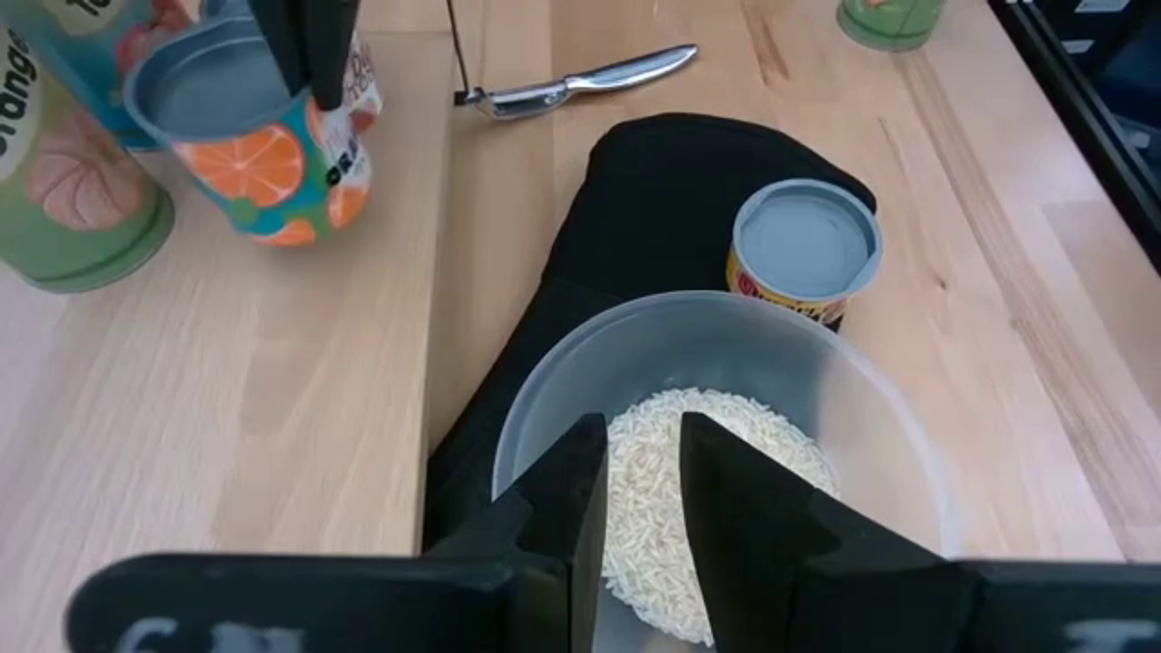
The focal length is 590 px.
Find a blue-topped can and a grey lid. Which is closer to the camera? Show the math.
Blue-topped can: pixel (91, 37), depth ≈ 24.3 cm
Grey lid: pixel (808, 238), depth ≈ 26.9 cm
Depths: 24.3 < 26.9
Answer: blue-topped can
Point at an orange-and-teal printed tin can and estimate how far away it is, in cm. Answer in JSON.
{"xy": [276, 160], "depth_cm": 20.2}
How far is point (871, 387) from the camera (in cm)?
22.4
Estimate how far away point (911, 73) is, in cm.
40.0
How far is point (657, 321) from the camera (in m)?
0.24
